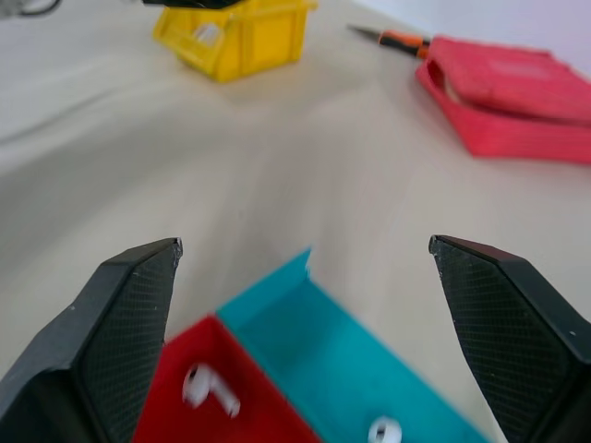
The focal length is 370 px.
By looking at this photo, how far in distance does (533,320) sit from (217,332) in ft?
0.508

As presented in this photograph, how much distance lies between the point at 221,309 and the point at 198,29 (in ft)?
1.416

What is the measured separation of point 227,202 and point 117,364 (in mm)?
251

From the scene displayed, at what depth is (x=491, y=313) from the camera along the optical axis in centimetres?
7.5

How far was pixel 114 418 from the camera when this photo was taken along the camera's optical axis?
0.063 meters

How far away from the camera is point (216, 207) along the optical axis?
0.306 m

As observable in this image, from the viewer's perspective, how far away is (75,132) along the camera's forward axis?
0.359m

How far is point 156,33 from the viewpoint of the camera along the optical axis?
468 mm

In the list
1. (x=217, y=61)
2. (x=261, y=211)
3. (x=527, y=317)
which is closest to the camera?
(x=527, y=317)

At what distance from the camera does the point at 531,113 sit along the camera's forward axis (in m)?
0.405

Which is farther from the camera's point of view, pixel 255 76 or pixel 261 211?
pixel 255 76

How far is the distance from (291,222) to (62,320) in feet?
0.815

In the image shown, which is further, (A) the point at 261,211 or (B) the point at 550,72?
(B) the point at 550,72

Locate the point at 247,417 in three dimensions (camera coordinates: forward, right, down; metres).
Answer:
(0.185, -0.021, 0.100)

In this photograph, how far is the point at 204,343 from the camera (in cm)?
19.1

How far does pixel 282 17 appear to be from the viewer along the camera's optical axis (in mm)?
462

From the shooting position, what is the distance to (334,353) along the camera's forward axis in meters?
0.215

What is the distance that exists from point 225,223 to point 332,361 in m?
0.139

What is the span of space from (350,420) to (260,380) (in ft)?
0.176

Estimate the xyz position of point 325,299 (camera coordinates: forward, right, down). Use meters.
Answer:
(0.241, 0.025, 0.051)

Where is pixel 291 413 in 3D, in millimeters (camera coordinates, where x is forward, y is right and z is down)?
(171, 1, 91)

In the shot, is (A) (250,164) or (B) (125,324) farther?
(A) (250,164)

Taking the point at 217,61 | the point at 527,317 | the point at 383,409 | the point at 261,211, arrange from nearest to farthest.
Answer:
the point at 527,317
the point at 383,409
the point at 261,211
the point at 217,61
